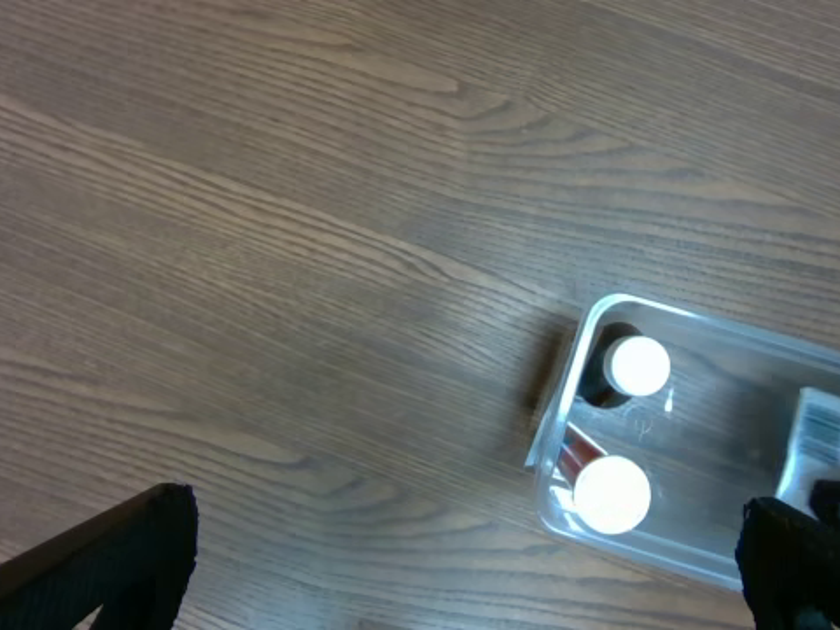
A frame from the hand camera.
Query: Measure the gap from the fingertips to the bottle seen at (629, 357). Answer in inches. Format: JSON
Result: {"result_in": 8.0}
